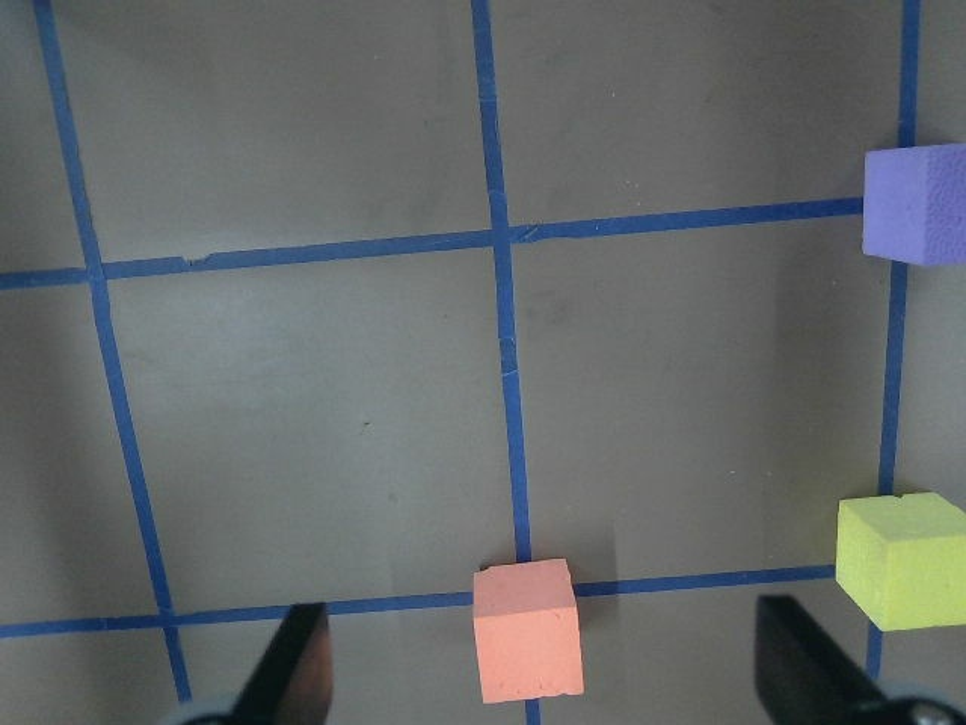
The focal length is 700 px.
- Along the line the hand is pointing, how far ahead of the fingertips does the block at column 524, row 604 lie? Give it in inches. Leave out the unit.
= 9.7
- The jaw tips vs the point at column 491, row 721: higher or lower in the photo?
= higher
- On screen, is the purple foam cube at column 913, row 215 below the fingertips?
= no
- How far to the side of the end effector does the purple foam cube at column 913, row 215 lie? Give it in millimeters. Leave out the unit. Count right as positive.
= 211
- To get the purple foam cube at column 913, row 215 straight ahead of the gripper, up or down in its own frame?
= up
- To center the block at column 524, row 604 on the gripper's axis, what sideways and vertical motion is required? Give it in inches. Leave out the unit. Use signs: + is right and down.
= [0.4, 4.3]
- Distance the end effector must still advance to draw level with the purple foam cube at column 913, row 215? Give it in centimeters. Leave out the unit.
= 21.4
